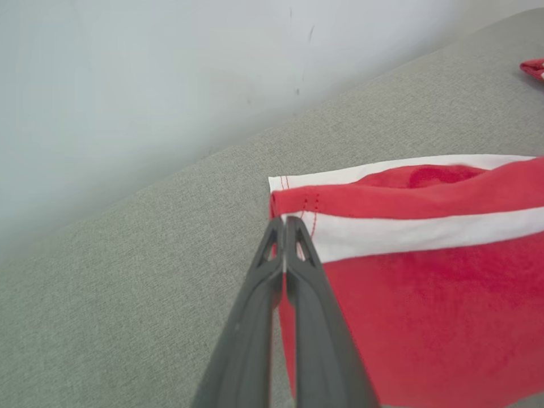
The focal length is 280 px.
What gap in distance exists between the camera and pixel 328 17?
370 mm

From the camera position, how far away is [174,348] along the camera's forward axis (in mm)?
187

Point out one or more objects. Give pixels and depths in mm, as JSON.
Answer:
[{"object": "garment", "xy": [457, 294], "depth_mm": 175}]

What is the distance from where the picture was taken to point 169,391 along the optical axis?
0.174m

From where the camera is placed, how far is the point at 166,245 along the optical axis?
0.762 ft

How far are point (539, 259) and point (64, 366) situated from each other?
0.335 meters

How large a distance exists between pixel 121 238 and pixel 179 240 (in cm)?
5.8

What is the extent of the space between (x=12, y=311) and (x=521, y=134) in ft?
1.542

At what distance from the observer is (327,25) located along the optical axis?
1.238ft

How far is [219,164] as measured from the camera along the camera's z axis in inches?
11.13

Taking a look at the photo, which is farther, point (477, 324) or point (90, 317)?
point (90, 317)

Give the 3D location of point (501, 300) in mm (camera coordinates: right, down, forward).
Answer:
(146, 62, 170)

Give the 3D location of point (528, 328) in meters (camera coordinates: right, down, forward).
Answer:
(0.156, 0.076, 0.160)

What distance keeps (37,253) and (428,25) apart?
0.662 meters

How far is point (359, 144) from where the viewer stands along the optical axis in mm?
265

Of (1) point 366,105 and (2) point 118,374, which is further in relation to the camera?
(1) point 366,105

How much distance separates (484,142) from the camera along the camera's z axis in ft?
0.800

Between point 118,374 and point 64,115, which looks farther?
point 64,115
